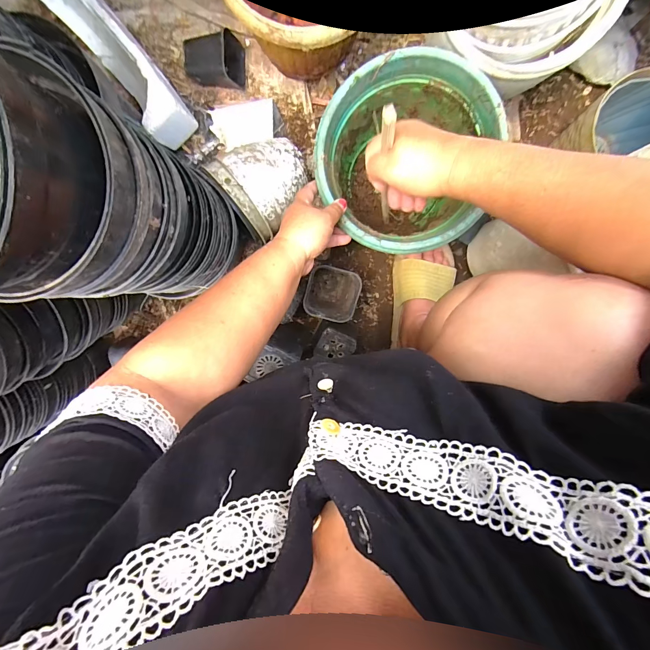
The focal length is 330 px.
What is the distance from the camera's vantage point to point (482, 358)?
0.240m

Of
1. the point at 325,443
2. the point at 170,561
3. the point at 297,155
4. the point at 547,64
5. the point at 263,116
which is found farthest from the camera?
the point at 263,116

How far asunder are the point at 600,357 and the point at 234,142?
1.950 ft

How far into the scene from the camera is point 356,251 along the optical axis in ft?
2.023

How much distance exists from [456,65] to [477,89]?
0.128ft

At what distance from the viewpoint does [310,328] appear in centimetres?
65.6

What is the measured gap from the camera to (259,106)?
0.554m

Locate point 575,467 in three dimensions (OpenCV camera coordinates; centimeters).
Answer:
(10.9, 6.2, 14.2)

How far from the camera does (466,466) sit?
0.530 feet

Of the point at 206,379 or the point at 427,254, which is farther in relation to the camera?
the point at 427,254

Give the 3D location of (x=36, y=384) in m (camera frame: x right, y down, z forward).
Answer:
(-0.406, 0.084, 0.459)

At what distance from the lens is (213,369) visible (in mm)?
291

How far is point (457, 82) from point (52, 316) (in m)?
0.586

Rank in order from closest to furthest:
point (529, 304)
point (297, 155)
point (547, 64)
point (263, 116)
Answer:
point (529, 304) < point (547, 64) < point (297, 155) < point (263, 116)

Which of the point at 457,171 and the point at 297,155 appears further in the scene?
the point at 297,155

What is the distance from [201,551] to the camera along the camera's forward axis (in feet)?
0.495

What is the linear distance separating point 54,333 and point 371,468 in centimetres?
43.9

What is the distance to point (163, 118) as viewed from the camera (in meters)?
0.505

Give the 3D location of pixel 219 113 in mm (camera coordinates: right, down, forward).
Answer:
(-175, -353, 544)

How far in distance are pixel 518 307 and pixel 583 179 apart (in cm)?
10.1

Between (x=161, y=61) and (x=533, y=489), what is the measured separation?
782 mm

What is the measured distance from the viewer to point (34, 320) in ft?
1.239

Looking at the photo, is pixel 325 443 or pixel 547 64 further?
pixel 547 64
